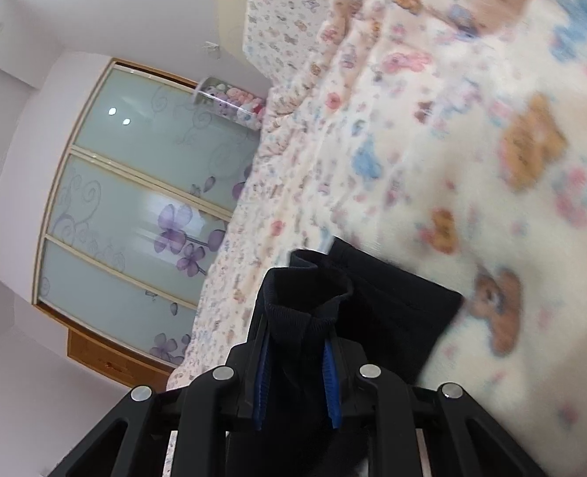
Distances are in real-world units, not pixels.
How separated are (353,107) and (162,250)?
216.6 centimetres

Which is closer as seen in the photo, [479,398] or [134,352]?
[479,398]

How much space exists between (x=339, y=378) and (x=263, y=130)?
111.9 centimetres

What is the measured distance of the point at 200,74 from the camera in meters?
1.728

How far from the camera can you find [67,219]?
1820 millimetres

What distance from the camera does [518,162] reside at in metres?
0.067

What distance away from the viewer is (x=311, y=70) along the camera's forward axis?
0.558 m

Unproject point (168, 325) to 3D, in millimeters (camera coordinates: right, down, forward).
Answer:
(-1144, 774, 2187)

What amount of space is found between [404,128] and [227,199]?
6.865 feet

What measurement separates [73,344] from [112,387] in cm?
75.7

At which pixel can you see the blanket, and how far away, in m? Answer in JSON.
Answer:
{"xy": [517, 151], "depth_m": 0.067}

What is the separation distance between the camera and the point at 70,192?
179.3 cm

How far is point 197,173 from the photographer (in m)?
2.060

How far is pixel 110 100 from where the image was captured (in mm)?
1771

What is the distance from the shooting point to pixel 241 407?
64 mm

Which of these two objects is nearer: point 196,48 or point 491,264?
point 491,264

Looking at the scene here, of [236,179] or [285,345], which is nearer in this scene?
[285,345]

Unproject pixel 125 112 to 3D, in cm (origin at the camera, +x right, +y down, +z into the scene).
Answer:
(-145.0, -111.0, 182.5)
